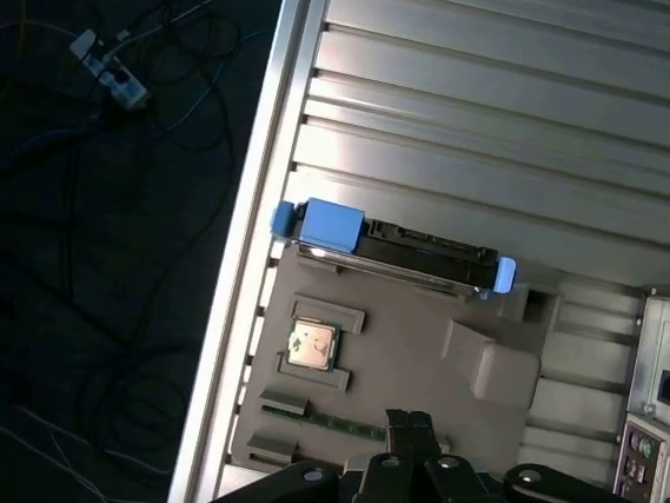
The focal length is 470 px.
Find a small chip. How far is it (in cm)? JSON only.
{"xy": [313, 339], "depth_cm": 35.2}
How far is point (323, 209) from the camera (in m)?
0.21
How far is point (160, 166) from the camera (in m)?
1.20
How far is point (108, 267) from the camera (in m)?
1.19
